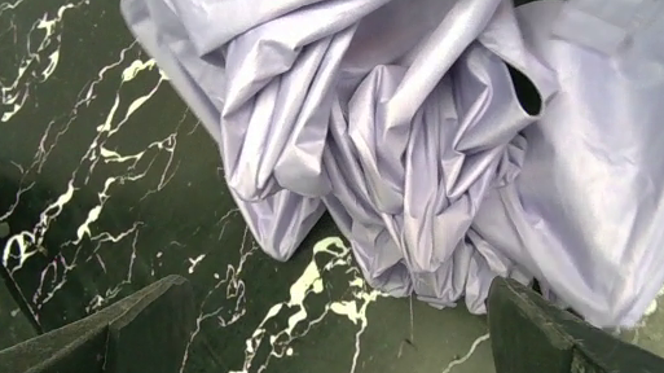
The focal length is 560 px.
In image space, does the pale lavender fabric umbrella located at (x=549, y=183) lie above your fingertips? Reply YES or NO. YES
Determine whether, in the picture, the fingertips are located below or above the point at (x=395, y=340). above
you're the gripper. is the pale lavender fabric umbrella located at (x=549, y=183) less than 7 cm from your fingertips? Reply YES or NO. NO
